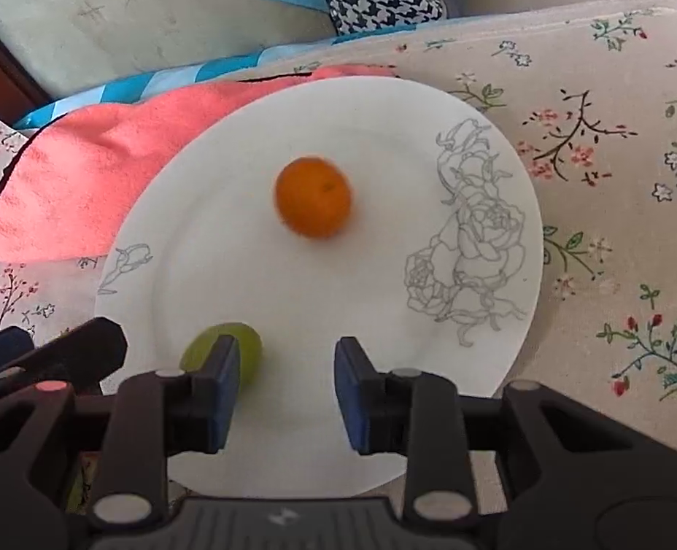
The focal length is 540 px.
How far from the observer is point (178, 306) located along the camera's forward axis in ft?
0.814

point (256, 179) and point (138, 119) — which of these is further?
point (138, 119)

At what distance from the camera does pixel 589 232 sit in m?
0.203

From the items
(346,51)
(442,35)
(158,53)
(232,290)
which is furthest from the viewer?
(158,53)

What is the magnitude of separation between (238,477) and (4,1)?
1.481 feet

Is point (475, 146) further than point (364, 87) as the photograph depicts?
No

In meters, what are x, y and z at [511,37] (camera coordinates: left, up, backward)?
(-0.099, 0.129, -0.272)

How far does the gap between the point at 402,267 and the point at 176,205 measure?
0.127 m

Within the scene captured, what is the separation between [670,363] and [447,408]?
129mm

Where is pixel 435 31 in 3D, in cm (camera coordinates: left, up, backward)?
(-6.1, 14.3, -29.7)

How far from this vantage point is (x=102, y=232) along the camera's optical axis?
0.291 metres

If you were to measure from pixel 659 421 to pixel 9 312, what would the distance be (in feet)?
1.165

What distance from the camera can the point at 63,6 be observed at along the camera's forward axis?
370mm

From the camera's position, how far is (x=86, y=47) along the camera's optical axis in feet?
1.355

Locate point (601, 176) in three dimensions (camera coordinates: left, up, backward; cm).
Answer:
(-11.5, 4.0, -21.3)

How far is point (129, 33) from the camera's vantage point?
1.264 feet

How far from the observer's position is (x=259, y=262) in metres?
0.247

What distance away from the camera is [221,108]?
0.976 ft

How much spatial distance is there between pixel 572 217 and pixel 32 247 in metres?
0.307

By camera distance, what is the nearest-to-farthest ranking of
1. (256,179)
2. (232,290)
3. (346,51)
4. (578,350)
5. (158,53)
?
1. (578,350)
2. (232,290)
3. (256,179)
4. (346,51)
5. (158,53)

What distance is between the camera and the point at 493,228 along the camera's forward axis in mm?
204

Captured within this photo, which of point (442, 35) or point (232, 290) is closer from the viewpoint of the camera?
point (232, 290)

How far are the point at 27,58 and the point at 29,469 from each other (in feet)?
1.715
